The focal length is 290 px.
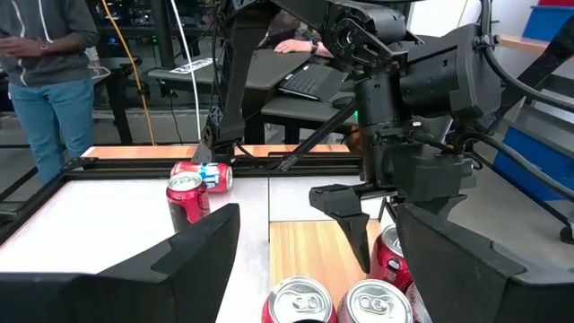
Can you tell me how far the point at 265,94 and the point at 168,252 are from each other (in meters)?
0.92

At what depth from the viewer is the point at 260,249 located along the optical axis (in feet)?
1.68

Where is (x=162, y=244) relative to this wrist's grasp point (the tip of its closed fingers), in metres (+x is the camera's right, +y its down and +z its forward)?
(-0.041, 0.001, -0.038)

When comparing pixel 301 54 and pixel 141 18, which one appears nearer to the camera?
pixel 301 54

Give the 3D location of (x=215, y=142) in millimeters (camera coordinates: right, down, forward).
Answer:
(-164, -49, 645)

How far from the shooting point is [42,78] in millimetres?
1387

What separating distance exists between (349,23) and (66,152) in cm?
195.4

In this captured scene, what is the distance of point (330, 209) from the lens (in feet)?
0.92

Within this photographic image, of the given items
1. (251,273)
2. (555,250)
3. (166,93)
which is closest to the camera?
(251,273)

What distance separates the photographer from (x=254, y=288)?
44.5 cm

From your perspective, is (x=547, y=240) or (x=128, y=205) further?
(x=547, y=240)

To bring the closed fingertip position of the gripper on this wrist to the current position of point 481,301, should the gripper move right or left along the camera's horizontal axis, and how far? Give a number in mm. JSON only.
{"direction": "right", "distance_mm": 33}

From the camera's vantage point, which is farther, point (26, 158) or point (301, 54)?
point (26, 158)

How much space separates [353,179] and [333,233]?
254 millimetres

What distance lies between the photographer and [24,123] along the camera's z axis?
58.23 inches

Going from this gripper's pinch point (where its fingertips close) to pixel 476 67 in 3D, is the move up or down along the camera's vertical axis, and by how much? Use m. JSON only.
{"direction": "up", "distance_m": 0.098}

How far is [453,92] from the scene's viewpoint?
23.9 centimetres

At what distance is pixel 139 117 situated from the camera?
2807 mm

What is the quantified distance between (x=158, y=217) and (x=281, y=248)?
0.27 metres

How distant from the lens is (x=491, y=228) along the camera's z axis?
5.783 ft

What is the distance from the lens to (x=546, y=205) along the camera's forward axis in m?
1.91

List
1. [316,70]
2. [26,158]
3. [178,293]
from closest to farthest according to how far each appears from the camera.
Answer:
[178,293] < [316,70] < [26,158]

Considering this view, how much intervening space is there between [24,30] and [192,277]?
1821 mm

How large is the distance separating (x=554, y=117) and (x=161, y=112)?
3.29 metres

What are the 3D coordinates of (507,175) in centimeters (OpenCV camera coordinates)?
(165.6, 8.4, 218.6)

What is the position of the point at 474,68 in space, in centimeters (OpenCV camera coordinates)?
(15.0, -7.7, 23.2)

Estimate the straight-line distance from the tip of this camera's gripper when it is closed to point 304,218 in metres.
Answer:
0.48
